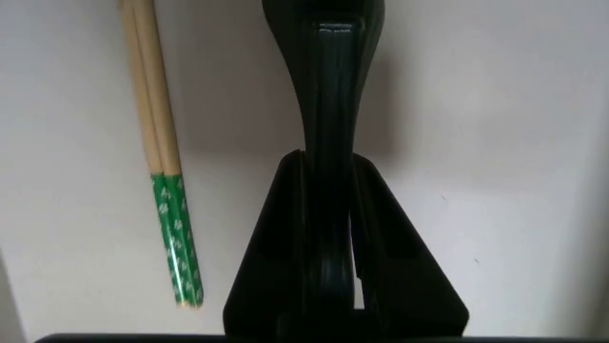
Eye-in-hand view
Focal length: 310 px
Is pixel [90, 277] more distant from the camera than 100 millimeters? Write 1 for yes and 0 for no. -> 1
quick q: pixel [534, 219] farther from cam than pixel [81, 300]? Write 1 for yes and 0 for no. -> 0
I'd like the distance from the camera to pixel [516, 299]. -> 182 millimeters
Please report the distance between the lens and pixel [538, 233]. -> 166 millimeters
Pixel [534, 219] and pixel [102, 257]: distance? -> 243 millimeters
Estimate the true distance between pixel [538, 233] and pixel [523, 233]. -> 7 millimeters
